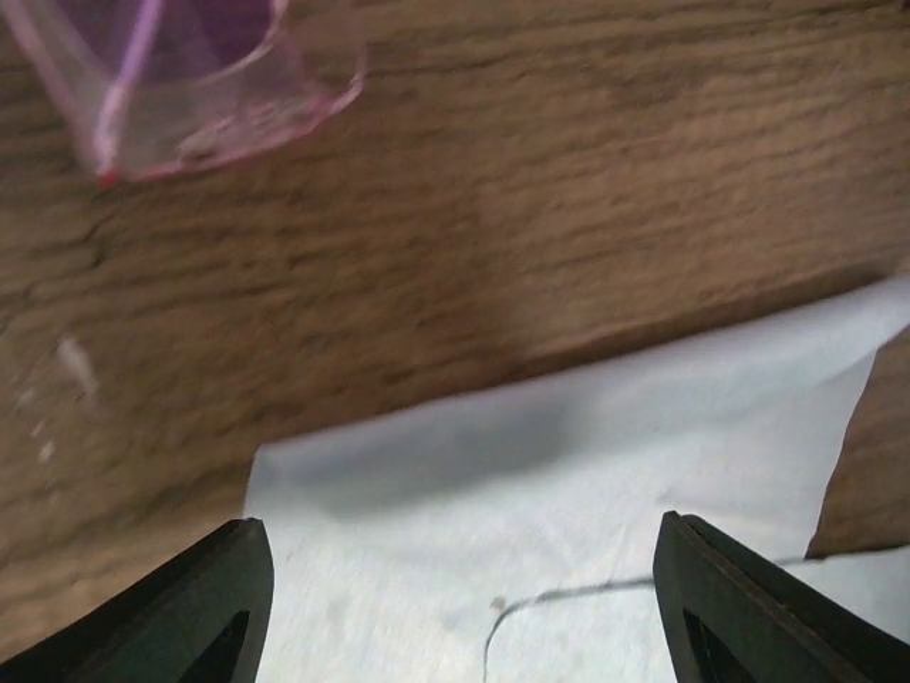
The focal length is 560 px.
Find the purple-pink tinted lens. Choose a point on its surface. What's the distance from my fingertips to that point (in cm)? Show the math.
Where the fingertips would meet: at (464, 549), depth ~ 9.5 cm
Purple-pink tinted lens: at (185, 71), depth ~ 9.8 cm
Forward = object depth - fingertip depth = 9.8 - 9.5 = 0.3 cm
Right of the fingertips ~ -5.0 cm
Down from the fingertips ~ -8.3 cm
Distance = sqrt(forward**2 + right**2 + down**2) = sqrt(0.3**2 + (-5.0)**2 + (-8.3)**2) = 9.7 cm
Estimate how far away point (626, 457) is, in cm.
13.0
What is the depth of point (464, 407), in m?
0.120
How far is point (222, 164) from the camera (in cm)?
10.2
